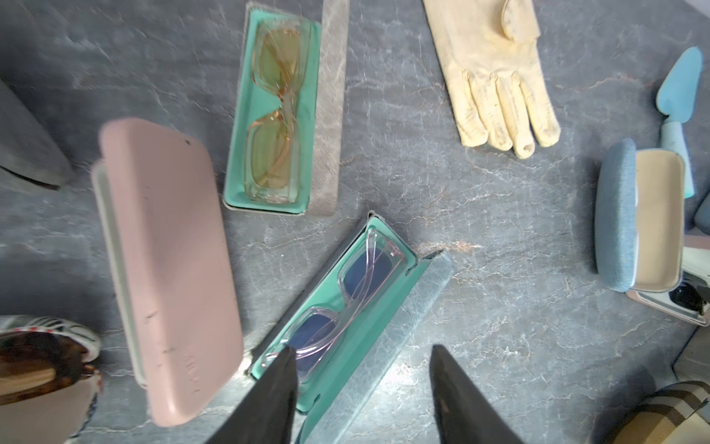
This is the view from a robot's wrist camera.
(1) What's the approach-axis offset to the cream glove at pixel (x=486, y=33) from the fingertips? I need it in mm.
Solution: about 271 millimetres
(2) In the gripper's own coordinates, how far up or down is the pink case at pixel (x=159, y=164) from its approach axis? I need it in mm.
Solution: 49 millimetres up
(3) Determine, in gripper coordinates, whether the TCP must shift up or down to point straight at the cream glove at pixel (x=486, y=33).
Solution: up
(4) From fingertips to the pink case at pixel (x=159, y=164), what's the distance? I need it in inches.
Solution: about 5.8 inches
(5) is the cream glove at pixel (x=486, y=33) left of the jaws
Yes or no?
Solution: no
